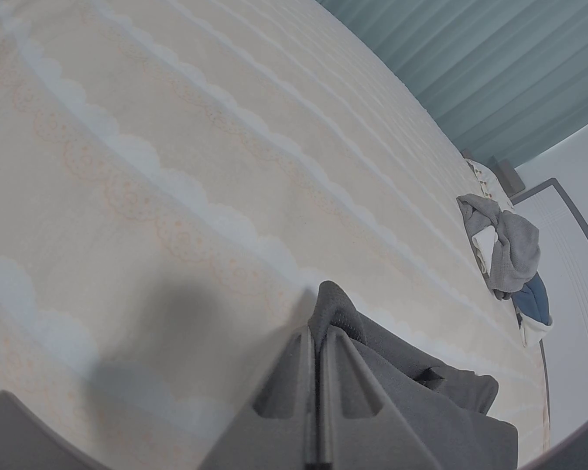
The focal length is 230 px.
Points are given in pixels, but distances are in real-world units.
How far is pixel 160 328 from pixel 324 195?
12.2cm

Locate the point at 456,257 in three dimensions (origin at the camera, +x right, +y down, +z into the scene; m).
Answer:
(0.225, 0.036, 0.270)

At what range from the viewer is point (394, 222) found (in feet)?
0.654

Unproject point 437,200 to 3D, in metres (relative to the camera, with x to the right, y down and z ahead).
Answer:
(0.227, -0.052, 0.315)

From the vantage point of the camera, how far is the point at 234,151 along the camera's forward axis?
0.124 metres

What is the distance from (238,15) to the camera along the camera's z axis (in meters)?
0.198

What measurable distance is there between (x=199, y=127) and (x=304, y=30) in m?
0.369

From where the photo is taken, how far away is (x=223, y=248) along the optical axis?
0.329ft

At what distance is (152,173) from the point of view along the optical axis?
9.2 cm

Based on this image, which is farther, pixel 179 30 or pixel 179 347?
pixel 179 30

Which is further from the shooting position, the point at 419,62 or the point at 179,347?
the point at 419,62

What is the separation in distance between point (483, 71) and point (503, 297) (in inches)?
51.26

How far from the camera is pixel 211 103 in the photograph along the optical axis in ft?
0.414

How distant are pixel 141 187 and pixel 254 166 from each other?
2.45 inches

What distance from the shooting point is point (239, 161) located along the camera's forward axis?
0.123 meters

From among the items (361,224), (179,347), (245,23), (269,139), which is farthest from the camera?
(245,23)

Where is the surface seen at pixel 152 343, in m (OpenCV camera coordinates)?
(-0.050, 0.039, 0.071)

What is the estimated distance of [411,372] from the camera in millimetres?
134

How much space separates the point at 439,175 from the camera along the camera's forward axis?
0.401 metres

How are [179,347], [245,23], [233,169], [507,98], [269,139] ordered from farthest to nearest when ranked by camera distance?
[507,98], [245,23], [269,139], [233,169], [179,347]

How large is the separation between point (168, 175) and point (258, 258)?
5.7 cm

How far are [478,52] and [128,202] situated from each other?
1581mm

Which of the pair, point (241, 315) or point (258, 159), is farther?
point (258, 159)
